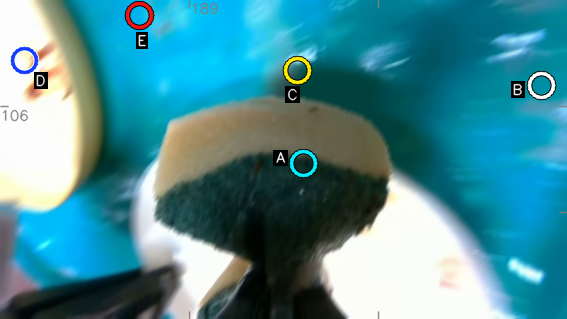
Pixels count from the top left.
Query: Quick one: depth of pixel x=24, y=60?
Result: I'd estimate 17.7 cm.
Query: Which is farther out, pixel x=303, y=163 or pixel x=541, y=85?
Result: My answer is pixel x=541, y=85.
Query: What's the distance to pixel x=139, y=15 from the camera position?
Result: About 14.0 cm.
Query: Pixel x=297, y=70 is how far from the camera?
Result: Roughly 12.1 cm.
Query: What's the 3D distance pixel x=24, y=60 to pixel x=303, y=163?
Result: ~20.5 cm
